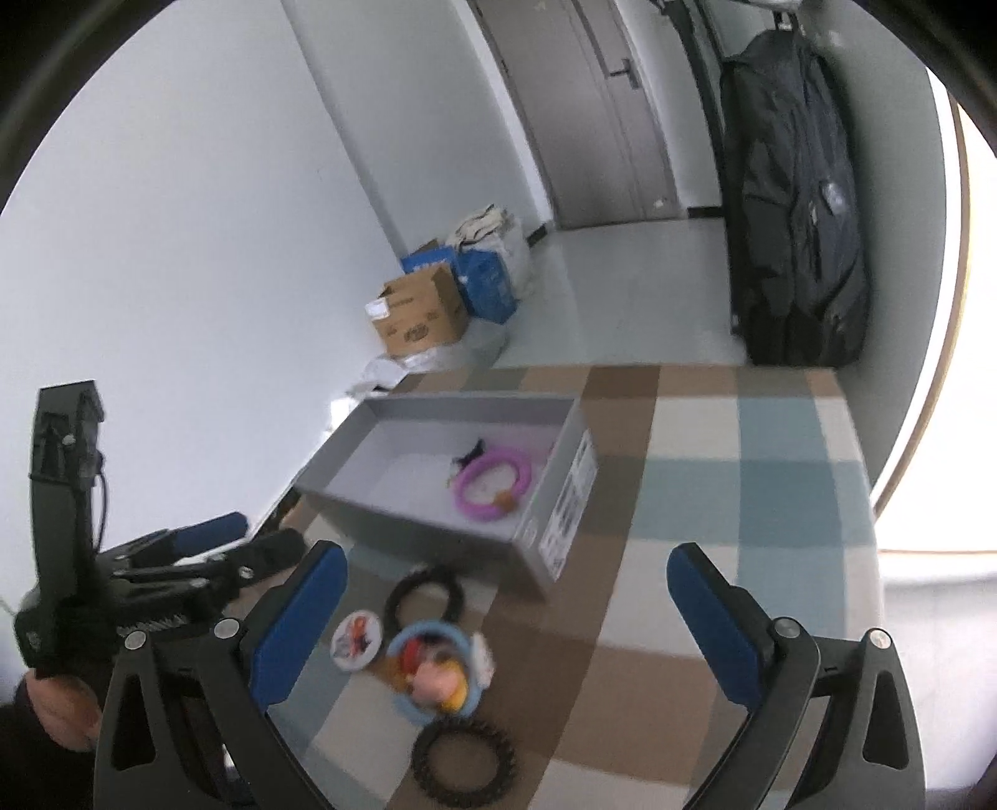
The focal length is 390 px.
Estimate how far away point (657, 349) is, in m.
1.04
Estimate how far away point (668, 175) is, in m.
1.76
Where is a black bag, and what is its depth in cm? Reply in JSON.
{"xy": [797, 265], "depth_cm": 29.0}
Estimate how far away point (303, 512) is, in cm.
31.2
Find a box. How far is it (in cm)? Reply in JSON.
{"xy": [417, 313], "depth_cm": 111.9}
